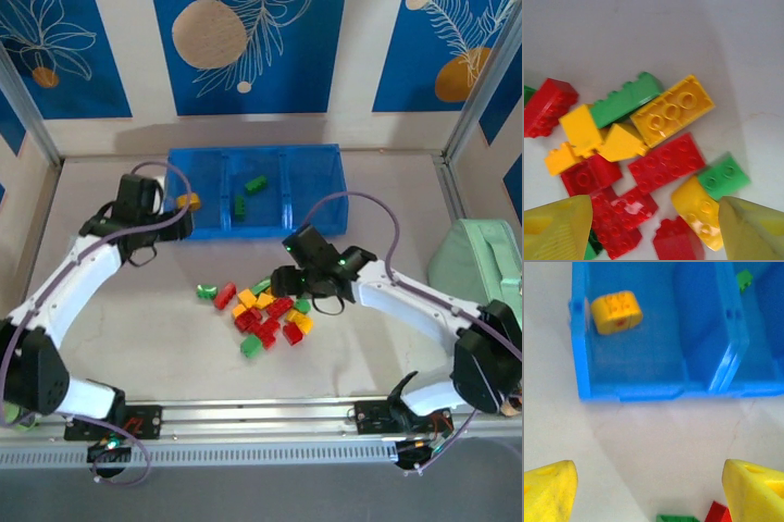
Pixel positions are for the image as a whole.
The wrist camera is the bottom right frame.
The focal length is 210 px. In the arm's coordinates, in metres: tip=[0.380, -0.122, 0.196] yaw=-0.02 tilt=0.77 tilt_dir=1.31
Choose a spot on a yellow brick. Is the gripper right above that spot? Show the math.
Yellow brick: pixel (617, 312)
Going straight down, the gripper lands at: (617, 461)
Gap right in the picture ~ -0.010 m
Gap up in the picture ~ 0.175 m
Picture right, in the arm's axes = (cos(yaw), sin(yaw)) = (cos(-0.02), sin(-0.02)) = (1.000, -0.020)
Picture up, in the arm's axes = (-sin(yaw), cos(yaw)) = (0.020, 1.000)
Move = gap right * picture right + gap up * picture up = -0.010 * (1.000, -0.020) + 0.175 * (0.020, 1.000) = (-0.007, 0.175) m
Target = tip + move = (0.380, -0.122) + (-0.007, 0.175) = (0.373, 0.053) m
Length of the move = sqrt((-0.007)**2 + 0.175**2) = 0.175 m
Lined up (within 0.02 m)? 0.175 >= 0.02, so no
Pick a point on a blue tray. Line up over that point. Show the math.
Blue tray: pixel (635, 392)
Going straight down, the gripper lands at: (617, 461)
Gap right in the picture ~ 0.013 m
Gap up in the picture ~ 0.072 m
Picture right, in the arm's axes = (cos(yaw), sin(yaw)) = (cos(-0.02), sin(-0.02)) = (1.000, -0.020)
Picture up, in the arm's axes = (-sin(yaw), cos(yaw)) = (0.020, 1.000)
Move = gap right * picture right + gap up * picture up = 0.013 * (1.000, -0.020) + 0.072 * (0.020, 1.000) = (0.014, 0.072) m
Target = tip + move = (0.380, -0.122) + (0.014, 0.072) = (0.394, -0.050) m
Length of the move = sqrt(0.014**2 + 0.072**2) = 0.073 m
Lined up before moving (within 0.02 m)? 0.073 >= 0.02, so no
